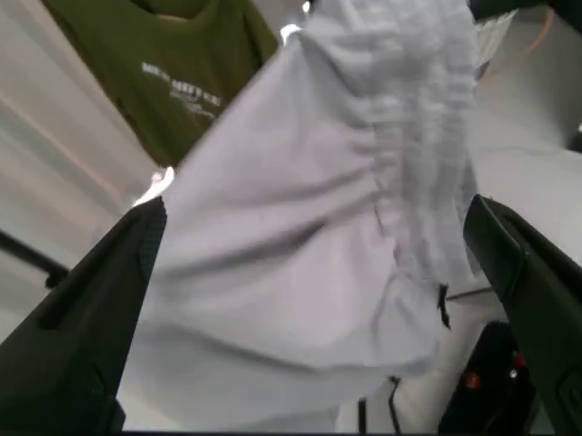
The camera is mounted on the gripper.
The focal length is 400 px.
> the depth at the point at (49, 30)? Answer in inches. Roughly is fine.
40 inches
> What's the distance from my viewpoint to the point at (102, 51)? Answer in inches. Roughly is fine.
24 inches
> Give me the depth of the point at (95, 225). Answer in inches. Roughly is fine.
55 inches
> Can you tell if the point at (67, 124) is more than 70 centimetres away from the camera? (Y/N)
Y
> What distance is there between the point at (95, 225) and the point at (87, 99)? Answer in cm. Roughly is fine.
45 centimetres
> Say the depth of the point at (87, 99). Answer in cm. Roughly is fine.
120 centimetres
